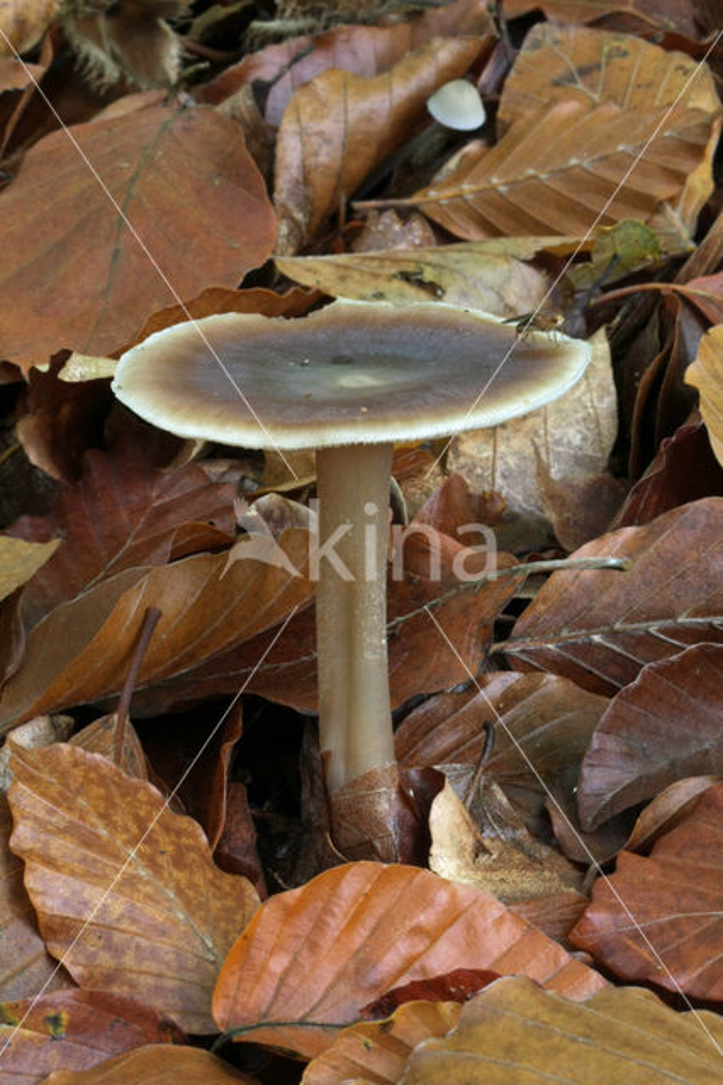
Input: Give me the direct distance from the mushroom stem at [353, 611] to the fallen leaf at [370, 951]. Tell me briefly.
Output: Around 55 mm.
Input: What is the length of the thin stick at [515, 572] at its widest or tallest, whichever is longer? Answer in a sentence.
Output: It's 38 mm long.
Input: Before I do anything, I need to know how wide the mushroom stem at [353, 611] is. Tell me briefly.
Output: Somewhere near 10 mm.
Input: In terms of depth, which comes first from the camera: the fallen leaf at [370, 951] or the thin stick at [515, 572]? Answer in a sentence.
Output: The fallen leaf is closest.
